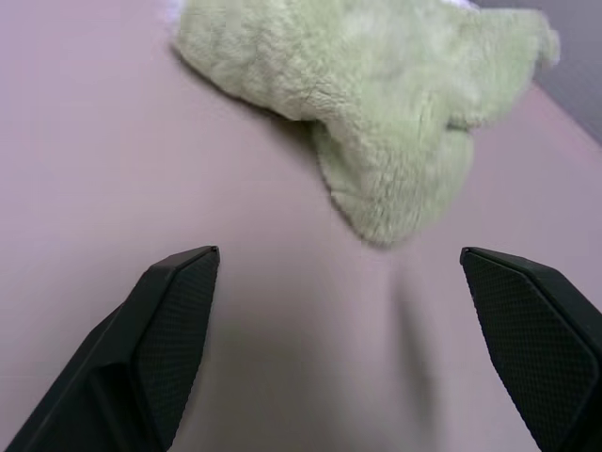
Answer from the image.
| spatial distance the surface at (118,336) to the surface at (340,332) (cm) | 8.2 |
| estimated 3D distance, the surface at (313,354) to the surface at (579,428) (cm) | 7.2 |
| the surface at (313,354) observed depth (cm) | 11.8 |
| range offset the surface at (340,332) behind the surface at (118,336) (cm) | 6.6 |
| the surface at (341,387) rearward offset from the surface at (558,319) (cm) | 5.2 |
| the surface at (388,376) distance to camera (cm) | 12.7 |
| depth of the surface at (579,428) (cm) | 6.1 |
